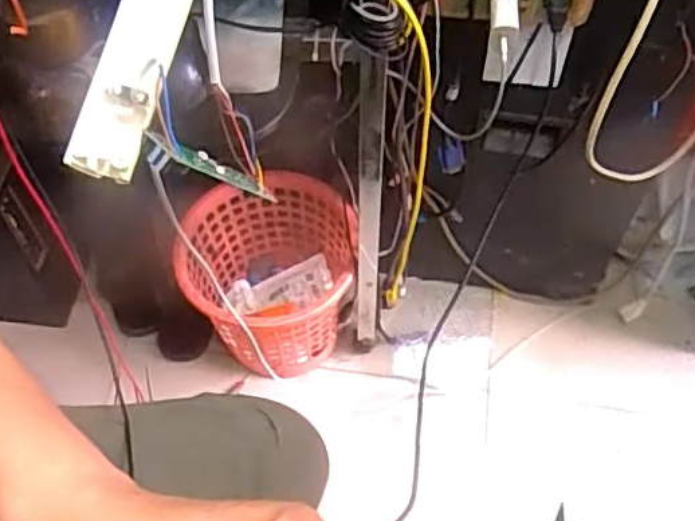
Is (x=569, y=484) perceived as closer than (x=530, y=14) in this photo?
No

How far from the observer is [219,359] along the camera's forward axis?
127.8 cm

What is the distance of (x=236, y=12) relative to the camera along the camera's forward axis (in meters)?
0.72

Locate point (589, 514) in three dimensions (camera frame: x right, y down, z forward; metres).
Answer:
(0.360, 0.383, 1.144)

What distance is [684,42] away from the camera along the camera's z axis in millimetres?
837

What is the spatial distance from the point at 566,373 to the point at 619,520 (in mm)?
247

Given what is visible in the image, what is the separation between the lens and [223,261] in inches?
48.83

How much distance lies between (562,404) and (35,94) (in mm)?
956

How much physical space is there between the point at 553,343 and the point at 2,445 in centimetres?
114.4

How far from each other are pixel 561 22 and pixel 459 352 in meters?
0.63

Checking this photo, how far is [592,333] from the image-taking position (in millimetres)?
1319

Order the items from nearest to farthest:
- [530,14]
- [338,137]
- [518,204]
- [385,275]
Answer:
[530,14] → [338,137] → [518,204] → [385,275]

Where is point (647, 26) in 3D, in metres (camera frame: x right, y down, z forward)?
(0.303, -0.238, 0.790)

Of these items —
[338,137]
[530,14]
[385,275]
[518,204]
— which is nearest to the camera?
[530,14]

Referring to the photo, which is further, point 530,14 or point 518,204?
point 518,204

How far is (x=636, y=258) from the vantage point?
1315mm

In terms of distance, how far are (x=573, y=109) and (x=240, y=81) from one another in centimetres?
48.4

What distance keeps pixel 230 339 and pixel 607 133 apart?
63.3 cm

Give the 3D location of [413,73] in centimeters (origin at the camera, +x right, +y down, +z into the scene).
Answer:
(7.4, -21.6, 87.7)

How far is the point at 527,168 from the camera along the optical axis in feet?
3.49

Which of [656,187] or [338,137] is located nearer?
[338,137]

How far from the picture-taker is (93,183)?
121.0 centimetres

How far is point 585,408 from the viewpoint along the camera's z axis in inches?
49.37
